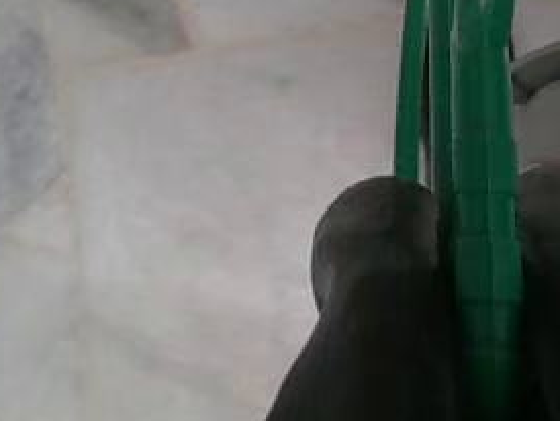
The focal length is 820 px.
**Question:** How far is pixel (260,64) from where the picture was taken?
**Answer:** Around 0.603 meters.

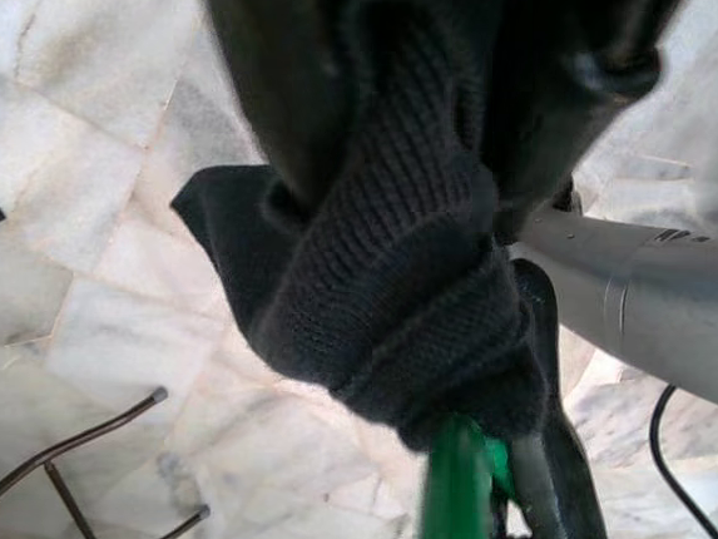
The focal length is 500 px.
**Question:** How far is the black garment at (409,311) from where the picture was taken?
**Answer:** Around 0.067 meters.

